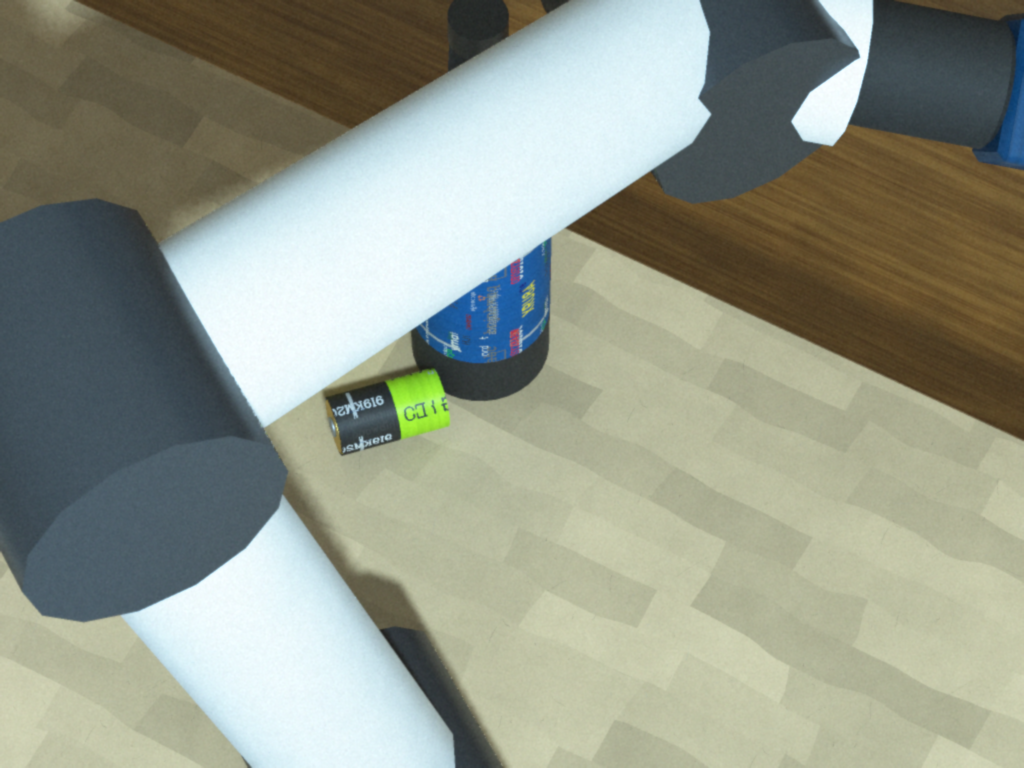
The point at (897,4) or the point at (790,409): which one is farther away from the camera?
The point at (790,409)
The battery located at (387,411) or the point at (201,495): which one is farther away from the camera?
The battery located at (387,411)
The point at (29,376) or the point at (601,84): which one is farther away from the camera?
The point at (601,84)
Does the point at (565,664) fall at a range of less than 1 meter from the camera?
No
What's the distance from my viewpoint to the point at (943,5)?
2.40 meters
Give me the direct distance from the point at (943,5) to the battery located at (387,411).
0.49 meters
The point at (897,4) is how far from the point at (201,495)?
0.51 meters
